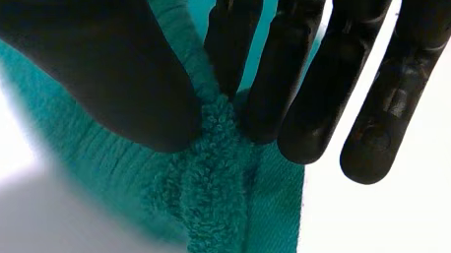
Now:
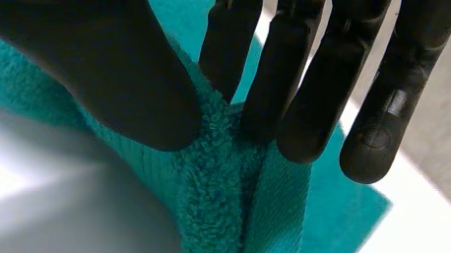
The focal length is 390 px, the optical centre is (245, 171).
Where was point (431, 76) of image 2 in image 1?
out of view
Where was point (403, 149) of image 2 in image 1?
out of view
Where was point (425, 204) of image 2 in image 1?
out of view
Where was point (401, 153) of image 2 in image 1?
out of view
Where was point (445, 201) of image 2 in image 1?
out of view
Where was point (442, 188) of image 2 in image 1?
out of view
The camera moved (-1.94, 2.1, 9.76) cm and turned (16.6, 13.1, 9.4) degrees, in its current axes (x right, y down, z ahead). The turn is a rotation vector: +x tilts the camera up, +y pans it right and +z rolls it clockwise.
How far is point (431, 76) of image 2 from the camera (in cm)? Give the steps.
Same point in image 1: out of view, so can't triangulate
Estimated depth ≈ 56.3 cm
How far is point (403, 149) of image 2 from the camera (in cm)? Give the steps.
Same point in image 1: out of view, so can't triangulate
Estimated depth ≈ 60.9 cm
